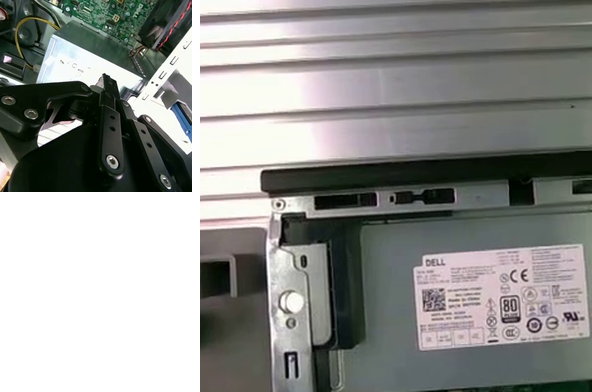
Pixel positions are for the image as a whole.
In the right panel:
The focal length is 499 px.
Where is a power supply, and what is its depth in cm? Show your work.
Position in the image: (479, 302)
Endpoints: (467, 216), (478, 386)
Size in pixels = √((478 - 467)² + (386 - 216)²) = 170 px
Actual size ≈ 7.6 cm
Depth = focal length · actual size / size in pixels = 499 · 7.6 / 170 = 22.3 cm
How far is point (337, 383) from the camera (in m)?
0.219
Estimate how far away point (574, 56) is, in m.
0.387
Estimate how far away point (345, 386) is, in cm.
21.9
